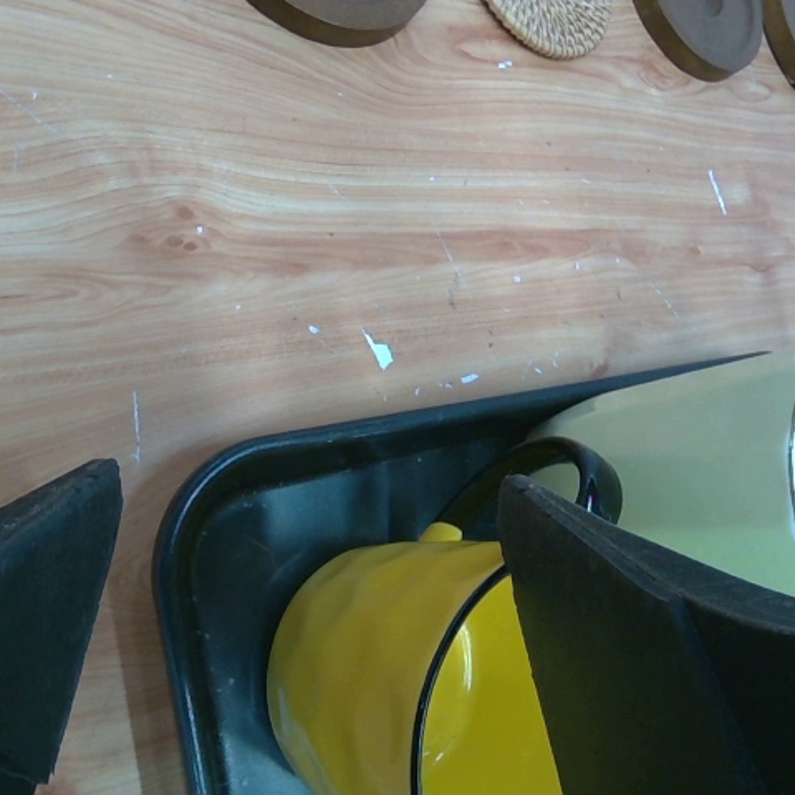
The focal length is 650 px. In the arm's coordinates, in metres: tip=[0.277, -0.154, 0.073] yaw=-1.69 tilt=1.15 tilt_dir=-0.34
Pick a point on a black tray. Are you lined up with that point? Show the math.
Black tray: at (189, 545)
Where the gripper would land, going straight down: (225, 500)
Error right in the picture ≈ -0.010 m
Error up in the picture ≈ -0.014 m
Picture right, in the arm's axes = (cos(yaw), sin(yaw)) = (cos(-1.69), sin(-1.69)) = (-0.119, -0.993)
Picture up, in the arm's axes = (-sin(yaw), cos(yaw)) = (0.993, -0.119)
Move = error right * picture right + error up * picture up = -0.010 * (-0.119, -0.993) + (-0.014) * (0.993, -0.119) = (-0.013, 0.012) m
Target = tip + move = (0.277, -0.154) + (-0.013, 0.012) = (0.264, -0.142) m
Distance to move = sqrt((-0.013)^2 + 0.012^2) = 0.018 m
Lined up (within 0.02 m)? 0.018 < 0.02, so yes
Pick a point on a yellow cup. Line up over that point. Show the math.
Yellow cup: at (366, 663)
Where the gripper would land, going straight down: (225, 500)
Error right in the picture ≈ 0.018 m
Error up in the picture ≈ -0.040 m
Picture right, in the arm's axes = (cos(yaw), sin(yaw)) = (cos(-1.69), sin(-1.69)) = (-0.119, -0.993)
Picture up, in the arm's axes = (-sin(yaw), cos(yaw)) = (0.993, -0.119)
Move = error right * picture right + error up * picture up = 0.018 * (-0.119, -0.993) + (-0.040) * (0.993, -0.119) = (-0.042, -0.013) m
Target = tip + move = (0.277, -0.154) + (-0.042, -0.013) = (0.235, -0.167) m
Distance to move = sqrt((-0.042)^2 + (-0.013)^2) = 0.044 m
Lined up already (within 0.02 m)? 0.044 >= 0.02, so no
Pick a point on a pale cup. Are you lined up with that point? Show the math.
Pale cup: at (708, 482)
Where the gripper would land, going straight down: (225, 500)
Error right in the picture ≈ 0.105 m
Error up in the picture ≈ 0.005 m
Picture right, in the arm's axes = (cos(yaw), sin(yaw)) = (cos(-1.69), sin(-1.69)) = (-0.119, -0.993)
Picture up, in the arm's axes = (-sin(yaw), cos(yaw)) = (0.993, -0.119)
Move = error right * picture right + error up * picture up = 0.105 * (-0.119, -0.993) + 0.005 * (0.993, -0.119) = (-0.008, -0.105) m
Target = tip + move = (0.277, -0.154) + (-0.008, -0.105) = (0.269, -0.259) m
Distance to move = sqrt((-0.008)^2 + (-0.105)^2) = 0.105 m
Lined up (within 0.02 m)? 0.105 >= 0.02, so no
